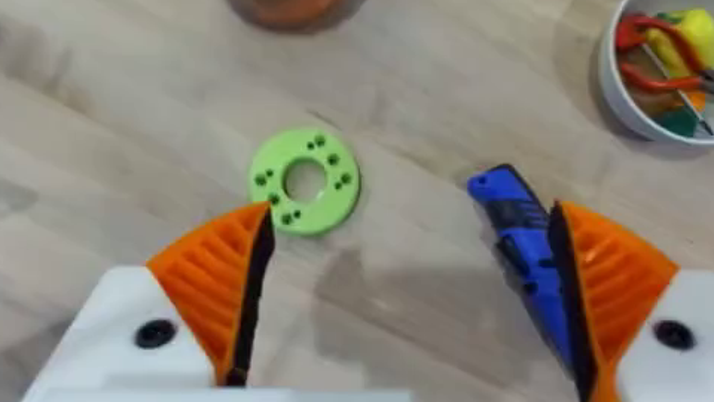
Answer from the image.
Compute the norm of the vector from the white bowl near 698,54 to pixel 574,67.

about 10.1 cm

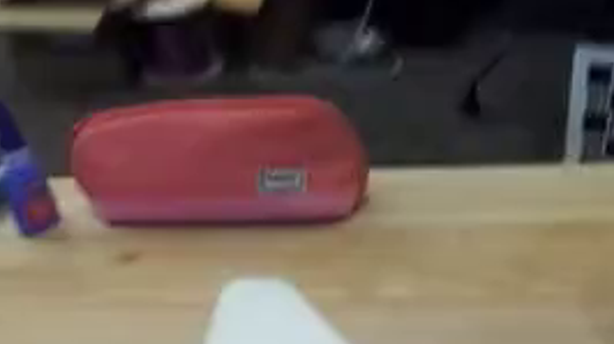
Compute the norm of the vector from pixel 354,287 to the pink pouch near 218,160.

about 15.5 cm

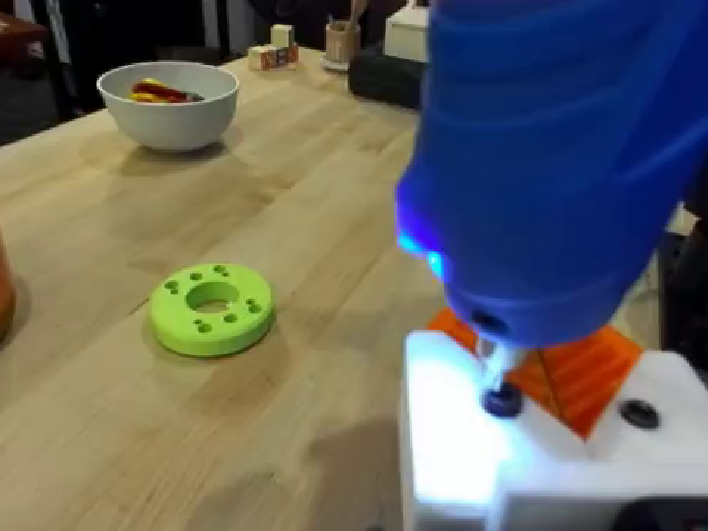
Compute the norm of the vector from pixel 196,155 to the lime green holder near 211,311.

about 28.7 cm

